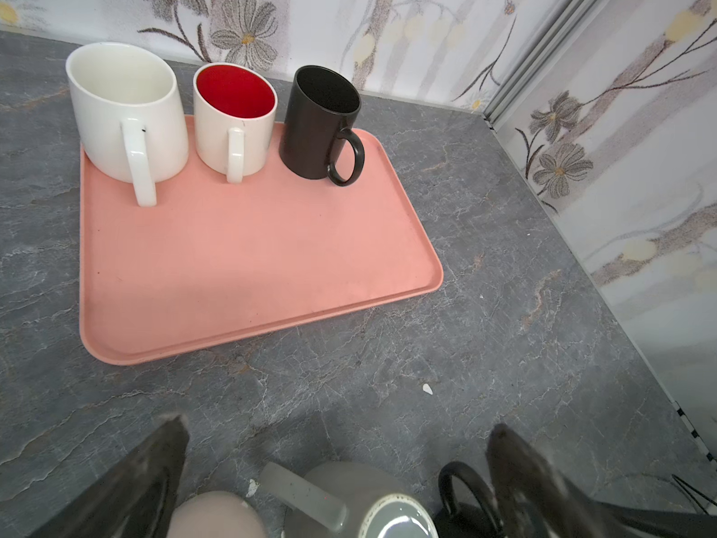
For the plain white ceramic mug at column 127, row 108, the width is 9.0 centimeters.
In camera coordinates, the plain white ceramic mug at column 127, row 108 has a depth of 24.6 centimeters.
